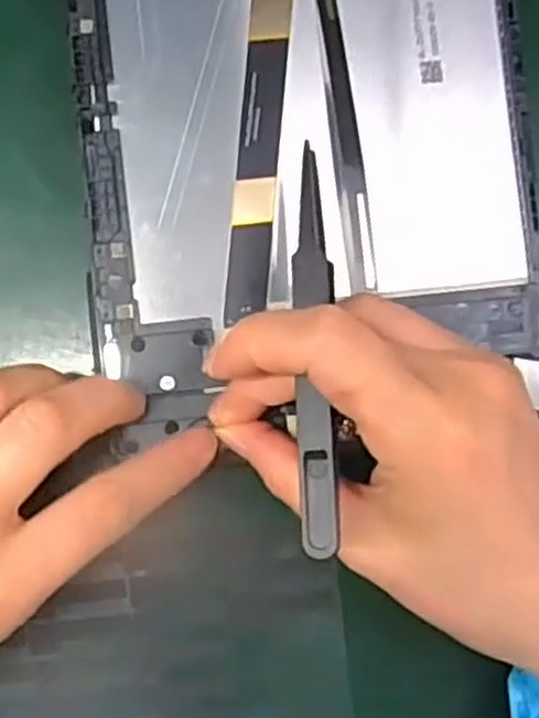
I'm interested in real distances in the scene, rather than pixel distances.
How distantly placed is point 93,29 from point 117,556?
18.1 cm

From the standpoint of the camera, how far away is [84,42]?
0.269 m

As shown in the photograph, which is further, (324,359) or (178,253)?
(178,253)

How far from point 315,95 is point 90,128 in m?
0.077

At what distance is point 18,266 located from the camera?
28.9 cm

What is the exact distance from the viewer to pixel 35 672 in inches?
11.17

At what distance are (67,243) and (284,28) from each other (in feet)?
0.347

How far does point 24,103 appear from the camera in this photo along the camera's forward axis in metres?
0.290

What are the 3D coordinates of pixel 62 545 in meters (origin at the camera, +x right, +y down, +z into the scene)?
(-0.059, 0.053, 0.227)

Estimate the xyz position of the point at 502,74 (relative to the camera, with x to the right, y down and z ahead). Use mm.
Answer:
(79, -97, 285)

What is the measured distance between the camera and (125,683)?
290 mm

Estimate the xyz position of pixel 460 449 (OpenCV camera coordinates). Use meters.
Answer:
(0.048, 0.023, 0.207)

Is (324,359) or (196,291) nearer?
(324,359)

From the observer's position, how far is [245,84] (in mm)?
275

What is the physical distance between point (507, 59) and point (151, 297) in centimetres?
14.7

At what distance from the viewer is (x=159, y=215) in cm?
27.0

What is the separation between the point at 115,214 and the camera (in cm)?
26.8

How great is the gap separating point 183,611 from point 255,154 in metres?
0.163

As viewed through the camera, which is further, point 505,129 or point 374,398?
point 505,129

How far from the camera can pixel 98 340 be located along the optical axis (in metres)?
0.269

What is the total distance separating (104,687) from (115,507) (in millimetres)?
94
